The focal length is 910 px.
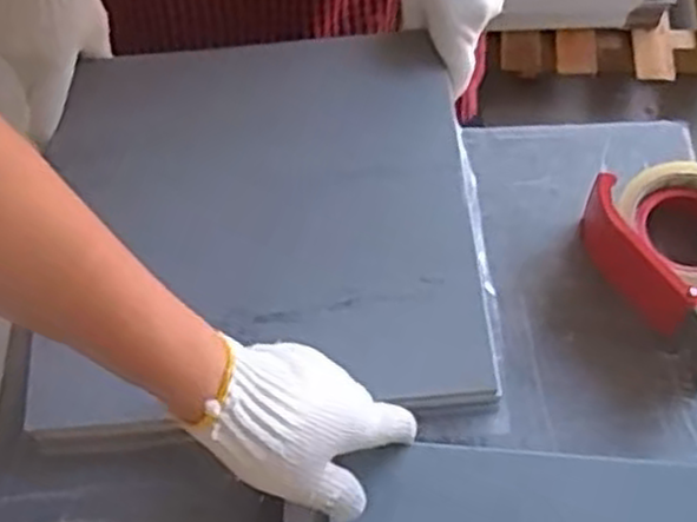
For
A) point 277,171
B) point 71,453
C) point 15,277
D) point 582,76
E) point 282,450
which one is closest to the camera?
point 15,277

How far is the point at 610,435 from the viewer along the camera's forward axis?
59.3 cm

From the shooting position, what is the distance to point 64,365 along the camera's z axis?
24.05 inches

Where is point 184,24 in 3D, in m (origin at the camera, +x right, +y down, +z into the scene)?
(-0.158, -0.229, 0.881)

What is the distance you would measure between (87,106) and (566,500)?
44.9 cm

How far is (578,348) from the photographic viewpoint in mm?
628

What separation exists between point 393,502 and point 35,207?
0.284m

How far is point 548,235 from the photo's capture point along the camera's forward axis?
681 millimetres

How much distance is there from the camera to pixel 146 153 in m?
0.681

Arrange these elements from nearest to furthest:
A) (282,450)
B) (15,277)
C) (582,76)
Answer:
(15,277)
(282,450)
(582,76)

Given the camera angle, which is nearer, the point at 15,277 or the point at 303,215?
the point at 15,277

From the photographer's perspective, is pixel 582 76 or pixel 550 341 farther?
pixel 582 76

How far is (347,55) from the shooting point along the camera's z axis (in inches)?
28.44

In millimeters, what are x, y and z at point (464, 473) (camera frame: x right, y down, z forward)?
(72, 132, 564)

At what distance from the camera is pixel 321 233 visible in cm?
64.8

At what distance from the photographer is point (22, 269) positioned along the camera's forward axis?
0.398 meters

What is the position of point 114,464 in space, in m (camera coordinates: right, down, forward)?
(-0.154, 0.134, 0.598)

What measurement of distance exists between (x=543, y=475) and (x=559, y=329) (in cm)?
11.5

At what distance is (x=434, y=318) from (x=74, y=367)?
0.800 ft

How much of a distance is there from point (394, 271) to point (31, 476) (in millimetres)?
277

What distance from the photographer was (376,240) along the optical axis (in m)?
0.642

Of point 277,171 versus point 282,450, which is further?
point 277,171

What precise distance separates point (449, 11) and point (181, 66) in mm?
215
